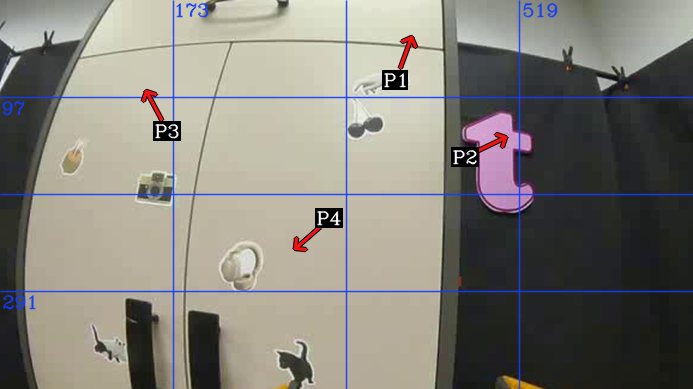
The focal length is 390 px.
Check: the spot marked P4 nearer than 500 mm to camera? yes
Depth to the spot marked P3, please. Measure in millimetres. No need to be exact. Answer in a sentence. The depth of the spot marked P3 is 429 mm.
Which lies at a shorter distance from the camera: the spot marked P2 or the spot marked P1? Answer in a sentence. Measured from the camera, the closer of the spot marked P2 and the spot marked P1 is the spot marked P1.
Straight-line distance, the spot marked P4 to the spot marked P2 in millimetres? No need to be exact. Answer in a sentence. A straight line from the spot marked P4 to the spot marked P2 would be 881 mm long.
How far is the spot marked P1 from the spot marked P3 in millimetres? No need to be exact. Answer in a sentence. The straight-line distance between the spot marked P1 and the spot marked P3 is 341 mm.
